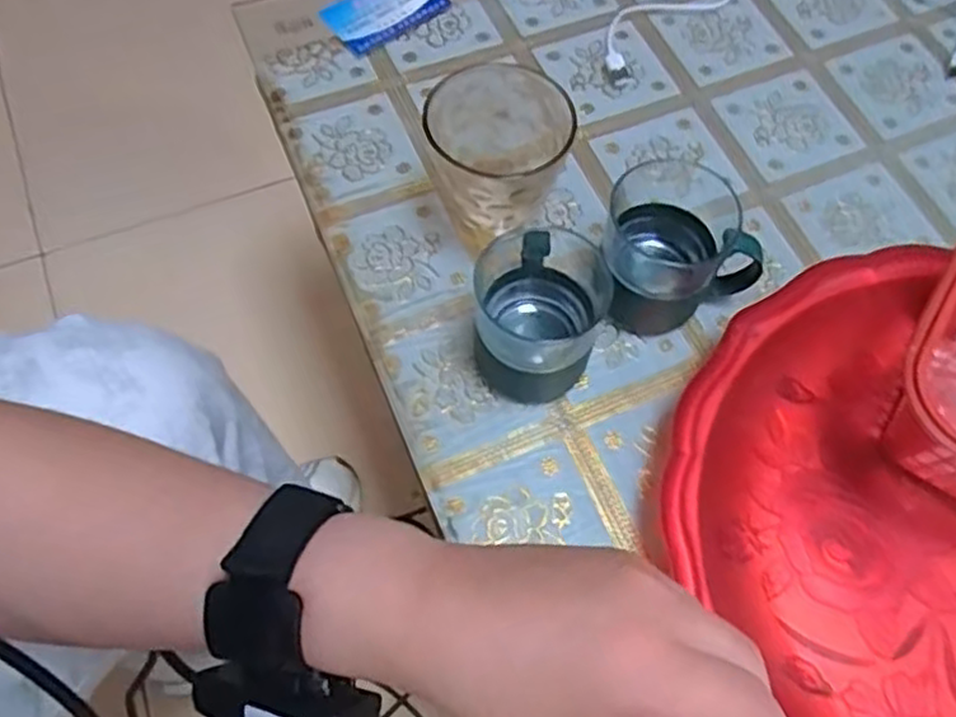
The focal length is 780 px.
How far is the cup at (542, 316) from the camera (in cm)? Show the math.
Opposite edges: (542, 226), (542, 404)
True size ≈ 10.3 cm
Apparent size = 404 − 226 = 178 px
Depth = focal length × true size / apparent size = 780 × 10.3 / 178 = 45.1 cm
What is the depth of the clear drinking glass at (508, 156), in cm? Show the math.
Opposite edges: (477, 63), (477, 251)
True size ≈ 11.5 cm
Apparent size = 251 − 63 = 188 px
Depth = focal length × true size / apparent size = 780 × 11.5 / 188 = 47.7 cm
